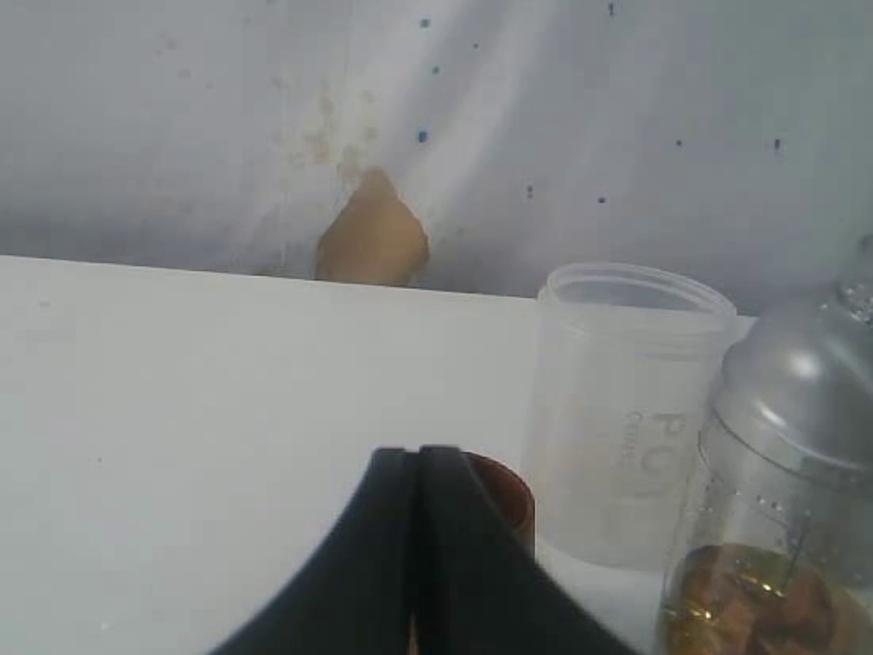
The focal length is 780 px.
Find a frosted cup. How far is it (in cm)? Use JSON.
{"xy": [634, 341], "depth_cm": 37.7}
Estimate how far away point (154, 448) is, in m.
0.495
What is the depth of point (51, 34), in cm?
73.2
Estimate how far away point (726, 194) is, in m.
0.771
